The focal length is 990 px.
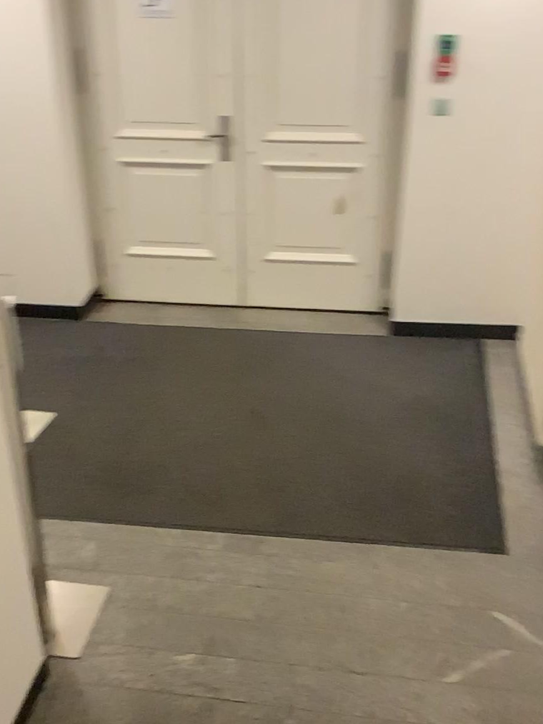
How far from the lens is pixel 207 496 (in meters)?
4.41

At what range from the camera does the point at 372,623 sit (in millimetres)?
3690

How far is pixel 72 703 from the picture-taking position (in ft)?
10.8

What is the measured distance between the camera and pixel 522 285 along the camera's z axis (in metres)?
4.42

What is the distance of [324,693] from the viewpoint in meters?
3.37

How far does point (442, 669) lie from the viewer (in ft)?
11.4

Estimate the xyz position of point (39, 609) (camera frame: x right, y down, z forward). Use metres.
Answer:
(-0.83, 0.88, 3.46)

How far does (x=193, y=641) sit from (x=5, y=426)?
115cm

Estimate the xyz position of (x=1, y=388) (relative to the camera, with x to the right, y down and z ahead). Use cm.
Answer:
(-83, 8, 302)

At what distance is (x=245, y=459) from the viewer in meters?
4.70

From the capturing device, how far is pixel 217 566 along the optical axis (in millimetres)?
3980

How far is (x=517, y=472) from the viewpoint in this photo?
4.58 m

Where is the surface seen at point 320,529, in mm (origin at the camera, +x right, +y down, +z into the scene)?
(207, 711, 4186)
